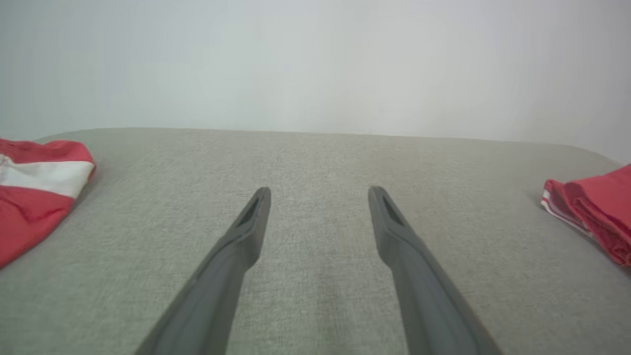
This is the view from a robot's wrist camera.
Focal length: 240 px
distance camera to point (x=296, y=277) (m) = 0.157
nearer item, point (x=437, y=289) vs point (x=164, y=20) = point (x=437, y=289)
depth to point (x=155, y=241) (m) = 0.171
